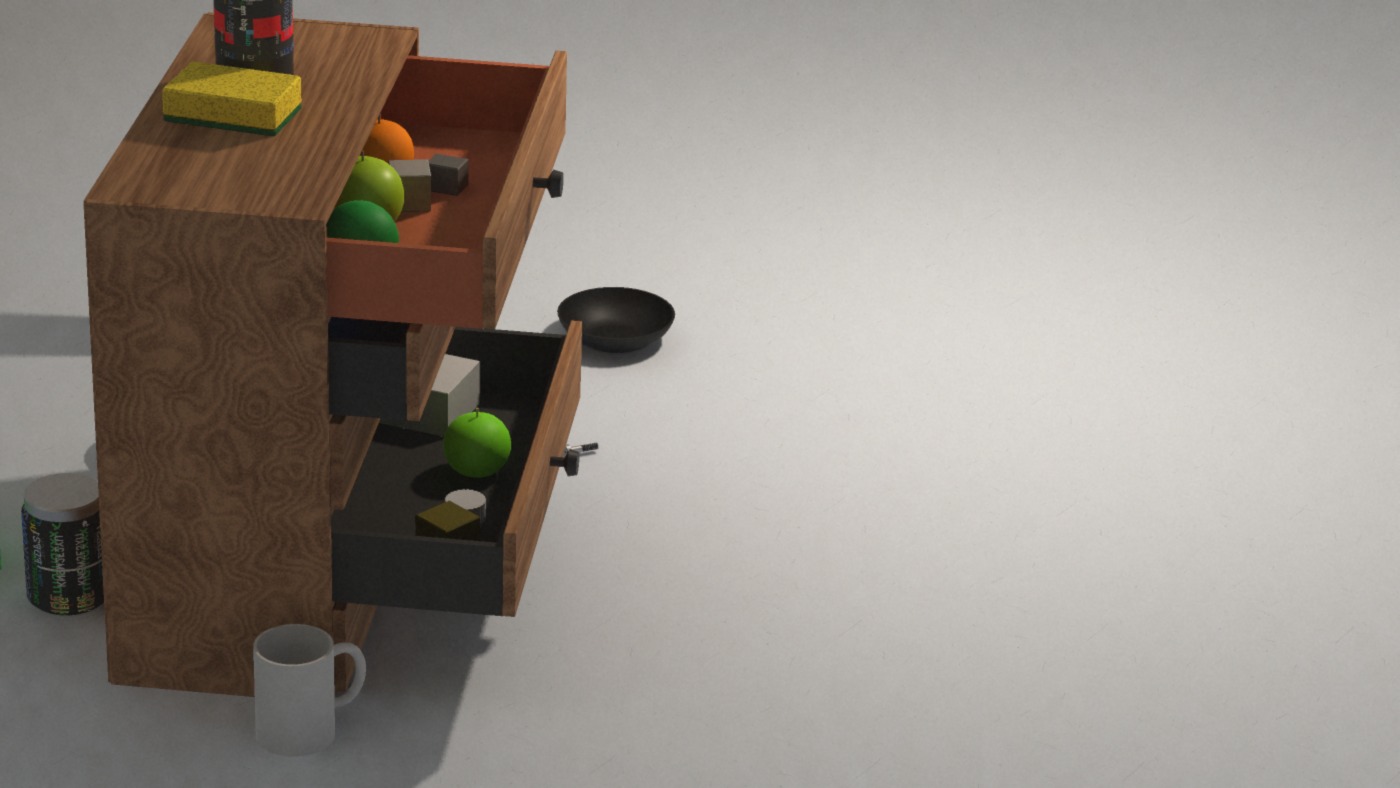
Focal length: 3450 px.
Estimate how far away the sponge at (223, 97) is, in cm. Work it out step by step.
Physical size: about 13.2 cm
Opposite edges: (162, 89), (300, 108)
Apparent size = sqrt((300 - 162)^2 + (108 - 89)^2) = 139 px
Distance = focal length * physical size / apparent size = 3450 * 13.2 / 139 = 327.6 cm
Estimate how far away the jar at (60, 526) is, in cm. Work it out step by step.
Physical size: about 14.1 cm
Opposite edges: (58, 474), (65, 614)
Apparent size = sqrt((65 - 58)^2 + (614 - 474)^2) = 140 px
Distance = focal length * physical size / apparent size = 3450 * 14.1 / 140 = 347.5 cm
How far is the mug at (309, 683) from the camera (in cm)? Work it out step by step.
Physical size: about 12.2 cm
Opposite edges: (308, 625), (312, 753)
Apparent size = sqrt((312 - 308)^2 + (753 - 625)^2) = 128 px
Distance = focal length * physical size / apparent size = 3450 * 12.2 / 128 = 328.8 cm
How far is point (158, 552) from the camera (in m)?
3.294
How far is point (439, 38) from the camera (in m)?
4.886
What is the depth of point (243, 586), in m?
3.301
